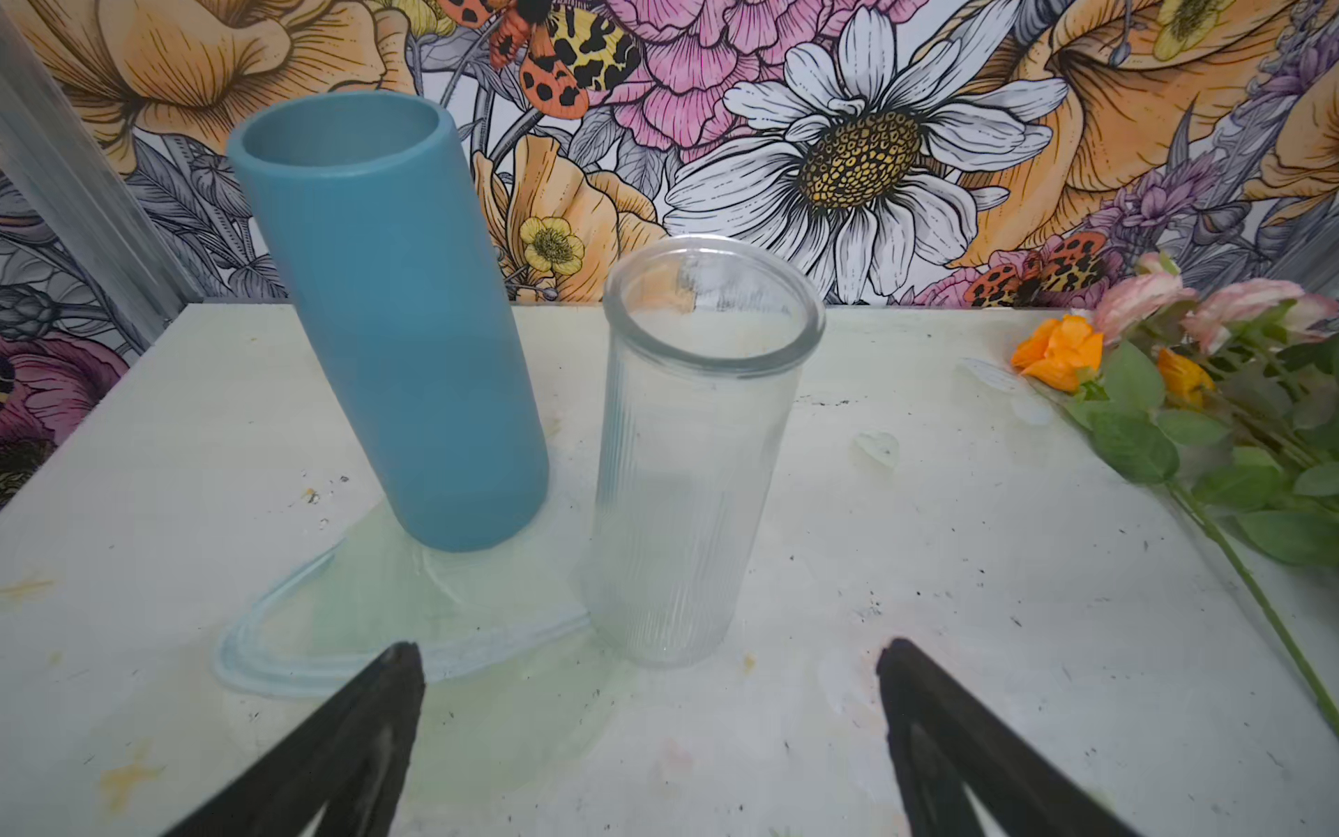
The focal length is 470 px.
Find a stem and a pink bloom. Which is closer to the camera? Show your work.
Stem: pixel (532, 117), depth ≈ 37.2 cm
Pink bloom: pixel (1146, 291), depth ≈ 41.4 cm
Depths: 37.2 < 41.4
Closer: stem
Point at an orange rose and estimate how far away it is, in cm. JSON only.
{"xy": [1062, 350], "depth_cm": 40.5}
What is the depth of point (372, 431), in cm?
21.3
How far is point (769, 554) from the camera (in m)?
0.306
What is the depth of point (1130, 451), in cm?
36.9
